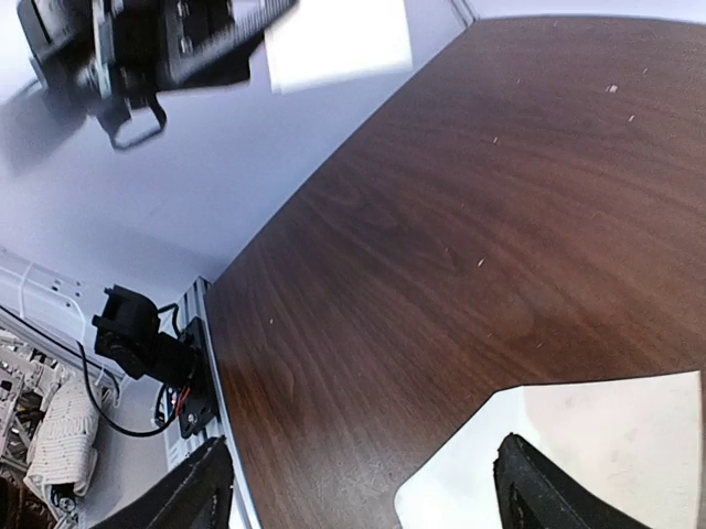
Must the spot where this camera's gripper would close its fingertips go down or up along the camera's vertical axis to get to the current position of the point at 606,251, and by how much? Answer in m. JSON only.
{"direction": "up", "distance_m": 0.062}

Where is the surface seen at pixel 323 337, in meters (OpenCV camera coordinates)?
(-0.033, 0.071, 0.348)

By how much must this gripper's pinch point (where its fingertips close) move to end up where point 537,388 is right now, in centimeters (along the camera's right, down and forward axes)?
(10.9, 2.3, 11.2)

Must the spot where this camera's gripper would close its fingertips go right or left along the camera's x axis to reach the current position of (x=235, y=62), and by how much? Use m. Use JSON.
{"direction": "left", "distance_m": 0.072}

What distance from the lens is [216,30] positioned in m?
0.172

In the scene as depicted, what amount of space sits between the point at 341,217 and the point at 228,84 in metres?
0.256

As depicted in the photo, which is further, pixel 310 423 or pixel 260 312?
pixel 260 312

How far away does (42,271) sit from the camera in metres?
0.324

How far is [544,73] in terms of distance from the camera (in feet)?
1.214

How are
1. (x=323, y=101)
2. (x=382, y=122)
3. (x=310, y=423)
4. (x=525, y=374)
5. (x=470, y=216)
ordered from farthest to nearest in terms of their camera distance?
(x=323, y=101) > (x=382, y=122) > (x=470, y=216) > (x=310, y=423) > (x=525, y=374)

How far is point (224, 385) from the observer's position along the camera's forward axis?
1.333 feet

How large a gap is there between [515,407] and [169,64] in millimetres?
283

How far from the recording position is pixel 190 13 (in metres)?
0.156

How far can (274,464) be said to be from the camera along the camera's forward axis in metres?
0.293

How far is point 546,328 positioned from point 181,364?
1.348 feet

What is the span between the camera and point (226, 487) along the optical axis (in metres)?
0.086

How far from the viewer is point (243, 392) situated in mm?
375

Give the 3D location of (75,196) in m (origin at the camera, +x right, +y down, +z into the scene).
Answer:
(-0.445, -0.103, 0.467)

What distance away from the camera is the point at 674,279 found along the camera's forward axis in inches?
7.02

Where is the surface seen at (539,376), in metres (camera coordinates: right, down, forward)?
(0.113, 0.071, 0.208)

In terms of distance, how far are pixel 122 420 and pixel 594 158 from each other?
764mm

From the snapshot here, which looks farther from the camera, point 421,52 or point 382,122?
point 421,52

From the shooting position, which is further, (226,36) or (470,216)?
(470,216)

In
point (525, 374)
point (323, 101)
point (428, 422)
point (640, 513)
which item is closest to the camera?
point (640, 513)

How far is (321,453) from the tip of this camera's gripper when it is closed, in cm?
20.8

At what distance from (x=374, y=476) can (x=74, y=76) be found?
0.362m

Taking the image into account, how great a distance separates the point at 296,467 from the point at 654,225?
33.4 centimetres
